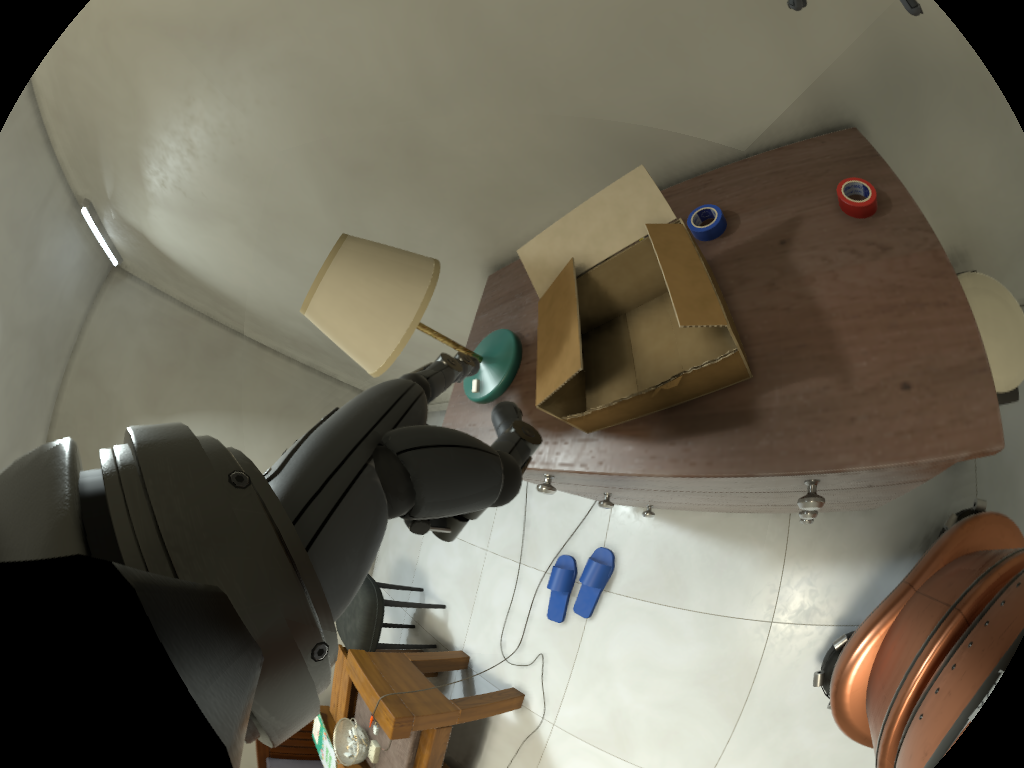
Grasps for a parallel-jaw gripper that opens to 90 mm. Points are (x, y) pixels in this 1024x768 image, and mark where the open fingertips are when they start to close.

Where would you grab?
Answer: [[830, 200], [884, 203]]

